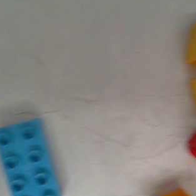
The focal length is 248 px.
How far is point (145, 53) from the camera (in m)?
0.191
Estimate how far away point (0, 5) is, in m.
0.172
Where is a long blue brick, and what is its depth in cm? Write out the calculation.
Pixel: (28, 164)
Opposite edges: (6, 173), (52, 160)
Apparent span = √((52 − 6)² + (173 − 160)²) = 48 px
Actual span ≈ 3.1 cm
Depth = focal length × actual span / apparent span = 248 × 3.1 / 48 = 16.0 cm
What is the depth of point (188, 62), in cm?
19.2
